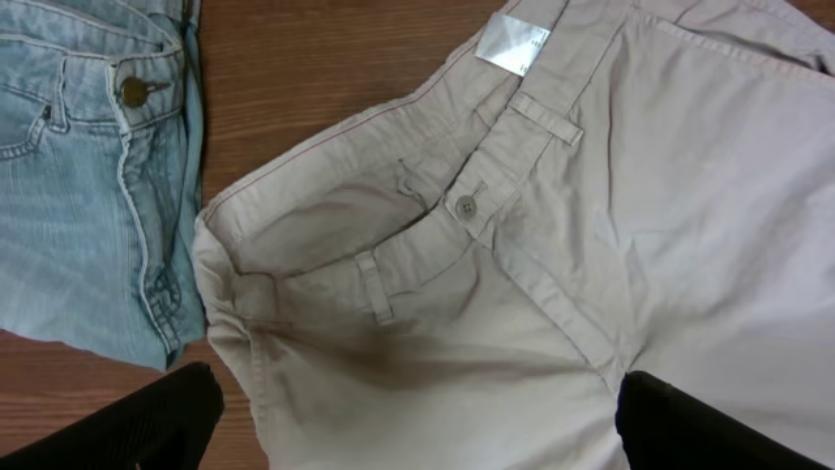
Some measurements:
In gripper-forward terms, how far away is the cloth at (x=99, y=154) from the tips, in centimeters? Answer in a sentence. Answer: The axial distance from the jaws to the cloth at (x=99, y=154) is 18.5 cm.
In gripper-forward terms, how far away is the fly button at (x=465, y=206) from the tips, in centimeters? Answer in a sentence. Answer: The axial distance from the jaws to the fly button at (x=465, y=206) is 22.6 cm.
lateral delta fingertips to the fly button at (x=465, y=206)
Use centimeters. Answer in a sentence. Answer: To be in line with the fly button at (x=465, y=206), the fingertips should slide 3.5 cm to the right.
With depth held fixed, what translation aligns the gripper with the cloth at (x=99, y=154), in centimeters? Answer in a sentence. Answer: The sideways and vertical offset from the gripper's axis to the cloth at (x=99, y=154) is 19.8 cm to the left and 0.3 cm up.
